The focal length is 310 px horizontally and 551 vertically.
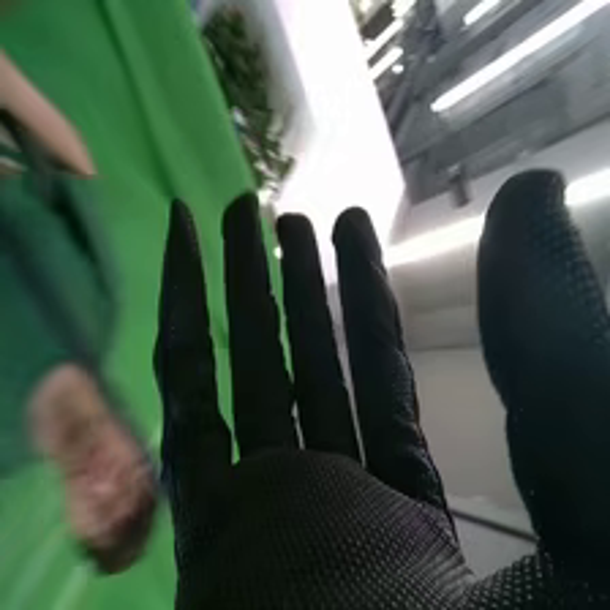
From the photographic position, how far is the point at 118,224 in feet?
3.65

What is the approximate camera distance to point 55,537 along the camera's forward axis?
93.1 centimetres

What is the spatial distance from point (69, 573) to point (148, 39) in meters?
1.09

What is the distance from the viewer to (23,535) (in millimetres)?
879

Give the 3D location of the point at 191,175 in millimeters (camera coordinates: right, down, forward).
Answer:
(-499, -308, 1320)

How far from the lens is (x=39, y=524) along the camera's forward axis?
0.91m

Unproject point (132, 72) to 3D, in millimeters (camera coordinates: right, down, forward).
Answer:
(-680, -502, 1179)

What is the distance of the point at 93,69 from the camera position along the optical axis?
3.640 ft

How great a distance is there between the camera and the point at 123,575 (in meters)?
1.05

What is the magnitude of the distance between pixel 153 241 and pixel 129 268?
0.12 meters

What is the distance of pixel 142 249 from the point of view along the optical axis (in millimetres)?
1168

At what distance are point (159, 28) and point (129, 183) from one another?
0.36 metres

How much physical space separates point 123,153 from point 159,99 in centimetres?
18.8

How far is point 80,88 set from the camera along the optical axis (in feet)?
3.53

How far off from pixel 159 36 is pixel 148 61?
6.9 cm

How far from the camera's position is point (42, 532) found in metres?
0.91

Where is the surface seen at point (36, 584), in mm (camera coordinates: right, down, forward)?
(-794, 463, 895)

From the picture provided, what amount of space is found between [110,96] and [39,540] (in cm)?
86.7
